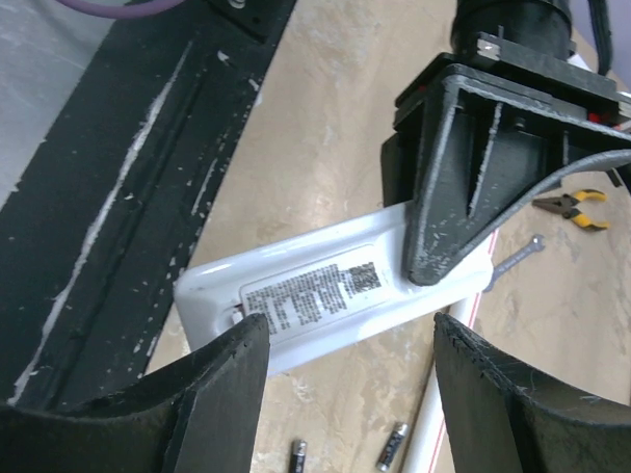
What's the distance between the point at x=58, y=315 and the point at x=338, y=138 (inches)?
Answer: 9.9
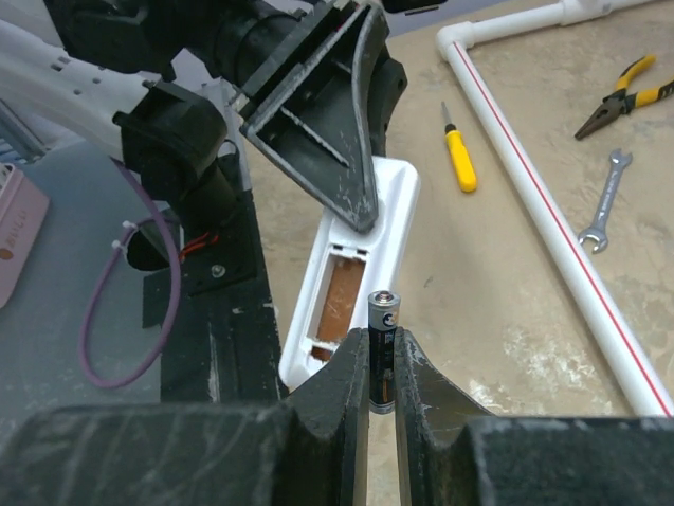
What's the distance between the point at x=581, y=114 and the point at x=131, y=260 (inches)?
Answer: 20.4
